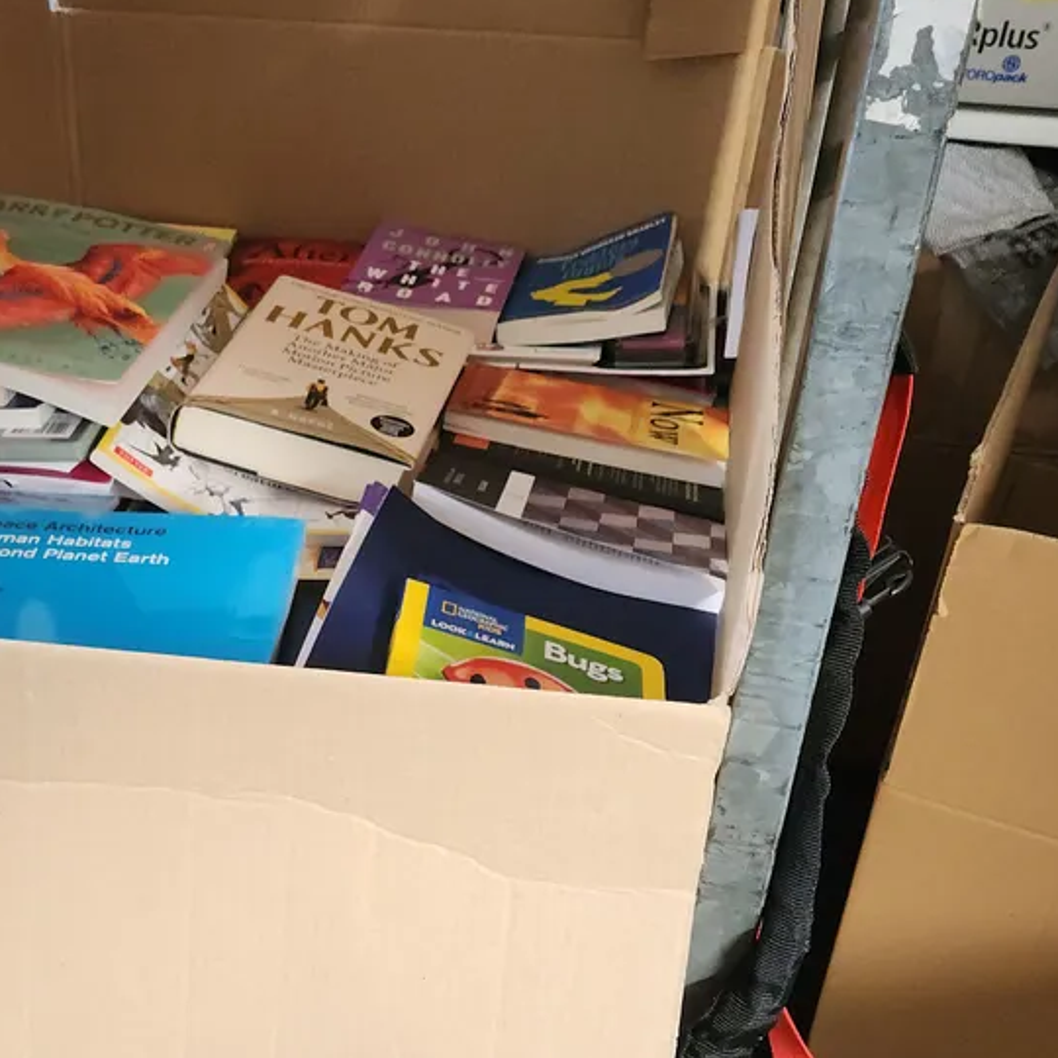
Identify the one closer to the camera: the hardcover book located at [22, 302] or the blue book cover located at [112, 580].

blue book cover

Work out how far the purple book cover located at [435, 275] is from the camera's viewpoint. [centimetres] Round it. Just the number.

189

